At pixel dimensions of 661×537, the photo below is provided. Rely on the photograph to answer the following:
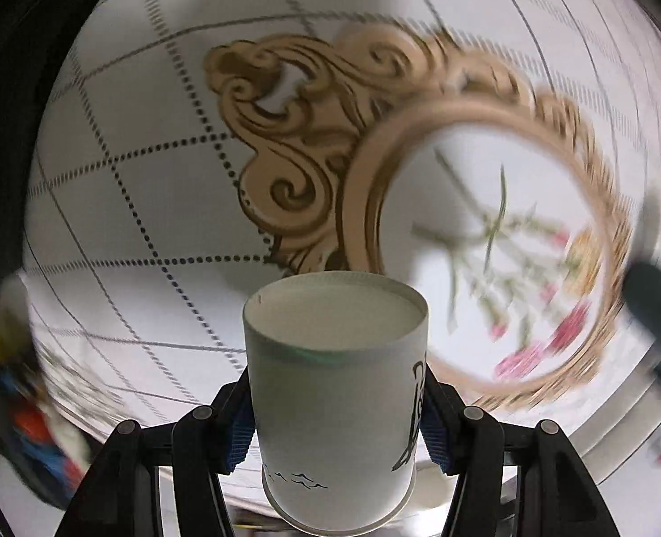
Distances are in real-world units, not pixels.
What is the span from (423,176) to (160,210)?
0.111 meters

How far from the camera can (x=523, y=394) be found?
0.164m

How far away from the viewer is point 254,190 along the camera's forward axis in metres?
0.102

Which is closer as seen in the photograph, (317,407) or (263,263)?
(317,407)

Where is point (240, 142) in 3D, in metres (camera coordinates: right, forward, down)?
(-0.034, 0.093, -0.048)

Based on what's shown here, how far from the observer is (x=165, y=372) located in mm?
147

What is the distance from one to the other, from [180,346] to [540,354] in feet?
0.766

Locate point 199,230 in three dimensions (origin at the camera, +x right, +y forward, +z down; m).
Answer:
(-0.056, 0.108, -0.017)

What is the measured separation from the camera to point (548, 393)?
0.169 meters

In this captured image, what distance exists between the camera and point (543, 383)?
0.528 feet

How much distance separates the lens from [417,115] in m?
0.089

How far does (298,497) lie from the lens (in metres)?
0.077

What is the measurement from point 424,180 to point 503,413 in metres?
0.202

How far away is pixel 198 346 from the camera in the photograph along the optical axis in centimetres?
13.6

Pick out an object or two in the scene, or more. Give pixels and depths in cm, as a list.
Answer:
- paper cup (336,395): 6.4 cm

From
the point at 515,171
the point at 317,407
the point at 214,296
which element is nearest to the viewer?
the point at 317,407

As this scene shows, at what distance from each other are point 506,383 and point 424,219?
5.63 inches

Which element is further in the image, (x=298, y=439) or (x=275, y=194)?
(x=275, y=194)
